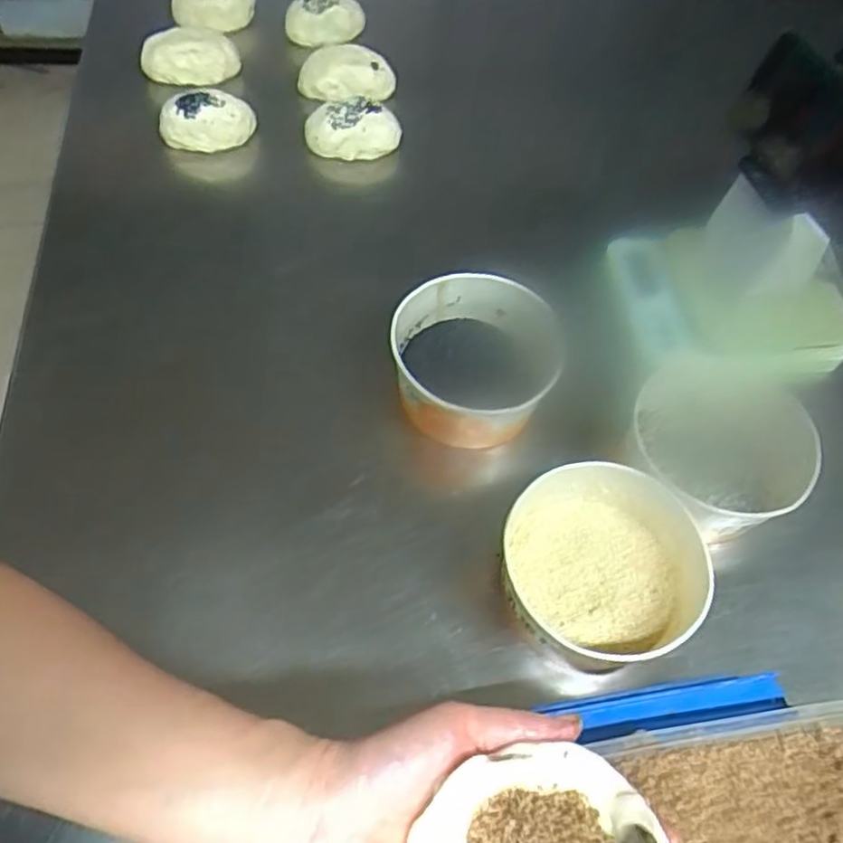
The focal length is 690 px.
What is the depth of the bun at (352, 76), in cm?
76.5
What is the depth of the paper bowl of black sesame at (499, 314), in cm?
55.0
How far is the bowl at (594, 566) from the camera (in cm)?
46.8
